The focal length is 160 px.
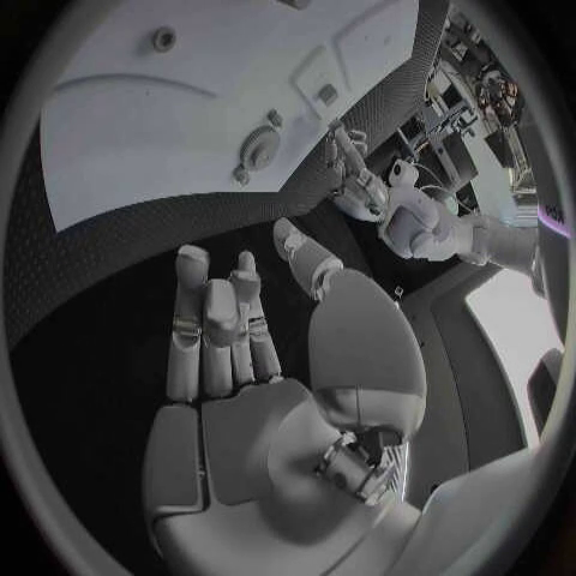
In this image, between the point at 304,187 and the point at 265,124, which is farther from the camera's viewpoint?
the point at 304,187

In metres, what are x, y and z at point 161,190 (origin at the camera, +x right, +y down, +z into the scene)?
(-0.135, -0.086, 0.136)

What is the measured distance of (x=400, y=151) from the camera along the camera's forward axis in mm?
1037

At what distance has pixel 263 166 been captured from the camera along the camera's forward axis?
0.21 m

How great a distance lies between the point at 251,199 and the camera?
0.32 m

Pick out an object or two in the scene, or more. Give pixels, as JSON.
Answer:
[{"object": "board", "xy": [144, 108]}]

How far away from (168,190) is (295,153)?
0.23 m

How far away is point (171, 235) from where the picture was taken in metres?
0.21

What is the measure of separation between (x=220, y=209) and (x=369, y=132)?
46.8cm

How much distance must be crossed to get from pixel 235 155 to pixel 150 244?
159 millimetres

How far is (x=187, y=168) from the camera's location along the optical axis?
5.66 inches

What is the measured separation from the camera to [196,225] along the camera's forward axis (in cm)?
24.6

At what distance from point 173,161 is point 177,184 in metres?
0.03

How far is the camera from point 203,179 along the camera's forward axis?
0.576 feet

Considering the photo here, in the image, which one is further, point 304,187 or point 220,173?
point 304,187

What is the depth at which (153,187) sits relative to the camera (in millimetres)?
125

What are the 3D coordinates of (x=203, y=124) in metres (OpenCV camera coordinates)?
(-0.076, -0.125, 0.113)

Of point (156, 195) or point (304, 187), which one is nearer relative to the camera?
point (156, 195)
